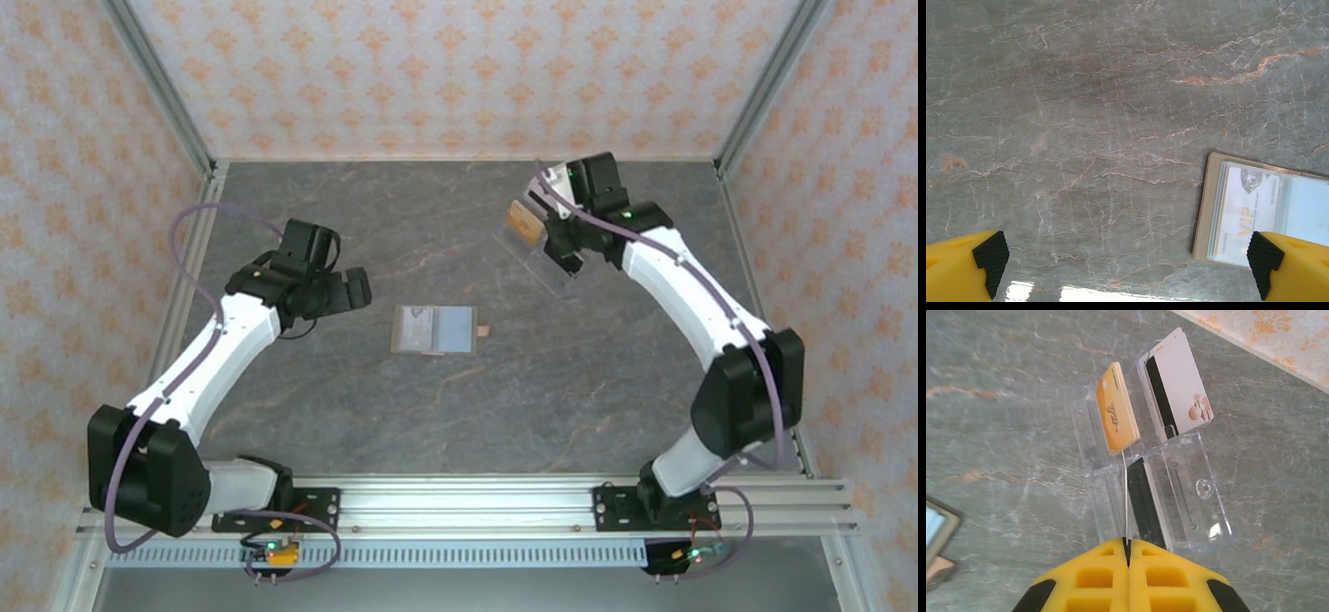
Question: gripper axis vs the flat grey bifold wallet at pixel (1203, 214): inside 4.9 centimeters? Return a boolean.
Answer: False

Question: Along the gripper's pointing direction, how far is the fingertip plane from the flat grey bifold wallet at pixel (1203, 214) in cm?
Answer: Approximately 12.1 centimeters

